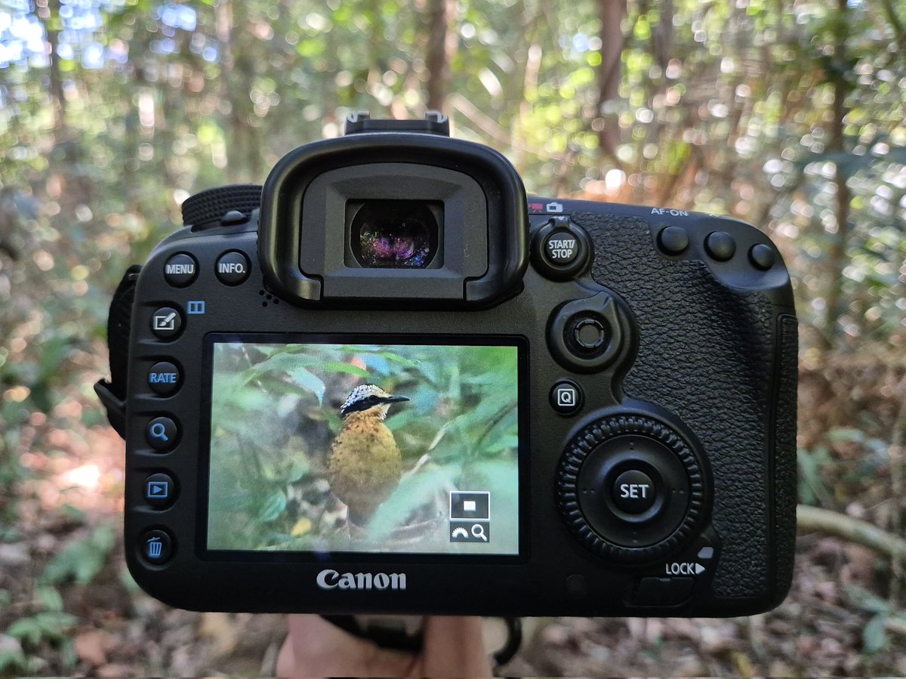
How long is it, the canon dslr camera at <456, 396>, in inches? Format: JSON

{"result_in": 5.7}

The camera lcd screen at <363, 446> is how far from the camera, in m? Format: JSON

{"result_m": 0.208}

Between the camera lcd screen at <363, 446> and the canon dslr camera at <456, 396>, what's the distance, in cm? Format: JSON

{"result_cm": 2.2}

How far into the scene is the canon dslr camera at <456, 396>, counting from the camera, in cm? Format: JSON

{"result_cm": 20.9}

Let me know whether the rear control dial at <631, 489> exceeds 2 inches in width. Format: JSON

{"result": false}

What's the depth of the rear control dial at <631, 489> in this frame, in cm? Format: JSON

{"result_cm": 20.9}

